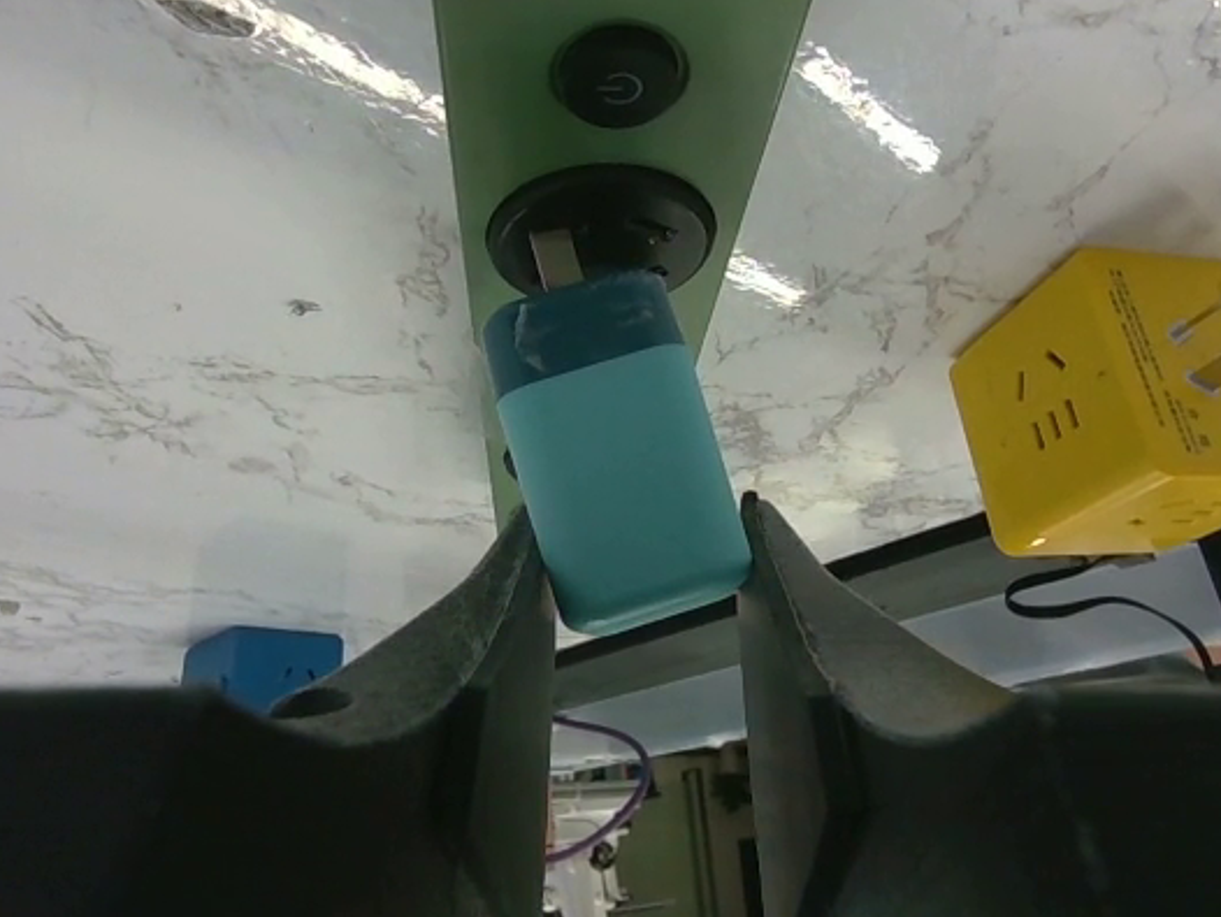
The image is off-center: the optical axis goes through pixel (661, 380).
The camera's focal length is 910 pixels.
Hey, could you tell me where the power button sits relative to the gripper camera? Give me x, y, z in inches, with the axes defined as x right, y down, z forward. (-0.2, -1.5, 4.5)
